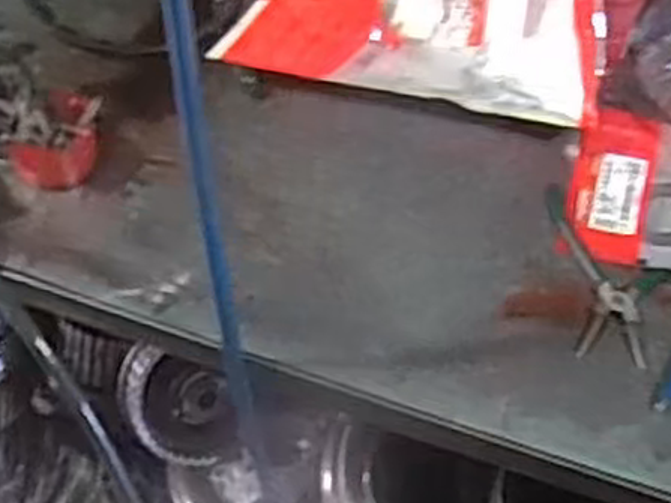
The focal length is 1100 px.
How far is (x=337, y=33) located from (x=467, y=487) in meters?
0.426

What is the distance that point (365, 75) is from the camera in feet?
3.050

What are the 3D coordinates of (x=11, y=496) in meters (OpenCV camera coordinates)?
(-0.338, 0.256, 1.176)

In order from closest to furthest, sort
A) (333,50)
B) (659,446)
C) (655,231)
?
1. (659,446)
2. (655,231)
3. (333,50)

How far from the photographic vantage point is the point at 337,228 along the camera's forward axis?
845 millimetres

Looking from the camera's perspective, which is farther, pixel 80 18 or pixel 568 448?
pixel 80 18

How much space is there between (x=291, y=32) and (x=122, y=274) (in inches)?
11.32

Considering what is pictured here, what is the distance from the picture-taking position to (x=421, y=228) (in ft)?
2.764

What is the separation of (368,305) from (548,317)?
0.433ft

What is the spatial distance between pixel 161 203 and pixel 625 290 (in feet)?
1.196

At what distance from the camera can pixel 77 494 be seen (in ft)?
3.966

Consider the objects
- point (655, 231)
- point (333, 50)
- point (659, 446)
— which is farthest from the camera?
point (333, 50)

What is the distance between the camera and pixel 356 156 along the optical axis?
890mm

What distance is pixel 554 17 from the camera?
89.5cm

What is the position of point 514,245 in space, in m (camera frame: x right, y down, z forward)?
(0.136, -0.005, 0.828)

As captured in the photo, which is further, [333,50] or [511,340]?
[333,50]

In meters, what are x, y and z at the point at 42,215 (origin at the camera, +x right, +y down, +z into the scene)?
(-0.224, -0.028, 0.857)

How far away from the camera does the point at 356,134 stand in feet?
2.963

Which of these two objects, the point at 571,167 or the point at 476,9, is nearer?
the point at 571,167

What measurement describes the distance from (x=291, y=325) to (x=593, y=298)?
8.70 inches

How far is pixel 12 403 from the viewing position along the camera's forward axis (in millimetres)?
1136

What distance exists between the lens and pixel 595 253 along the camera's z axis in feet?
2.739

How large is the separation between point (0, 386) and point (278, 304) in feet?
1.503
